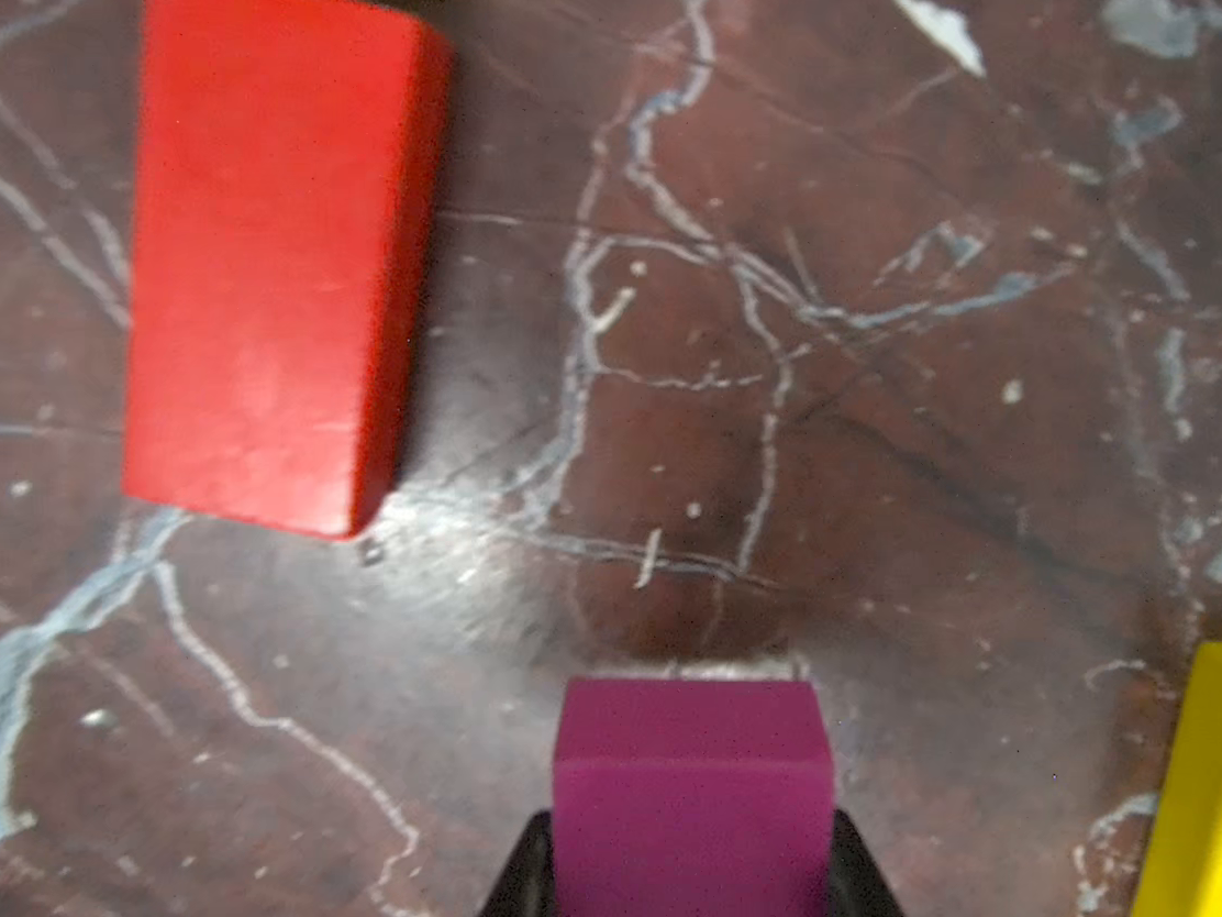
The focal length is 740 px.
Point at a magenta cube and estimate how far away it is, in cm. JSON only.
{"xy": [688, 769], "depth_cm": 7.7}
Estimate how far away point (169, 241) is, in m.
0.087
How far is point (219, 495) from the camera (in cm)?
9.4
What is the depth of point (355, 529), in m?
0.097
